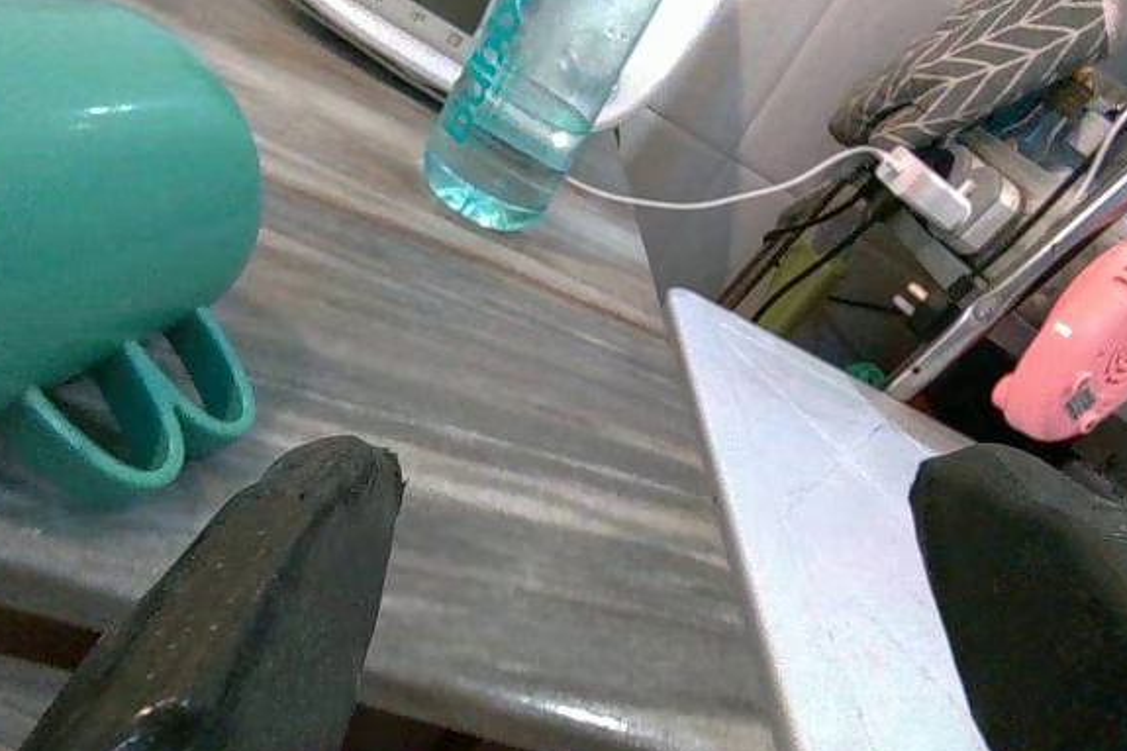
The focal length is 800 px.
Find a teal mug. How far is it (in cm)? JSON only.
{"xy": [102, 173], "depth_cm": 14.5}
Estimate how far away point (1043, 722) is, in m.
0.074
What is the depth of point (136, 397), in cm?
16.9
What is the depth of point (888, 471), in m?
0.447
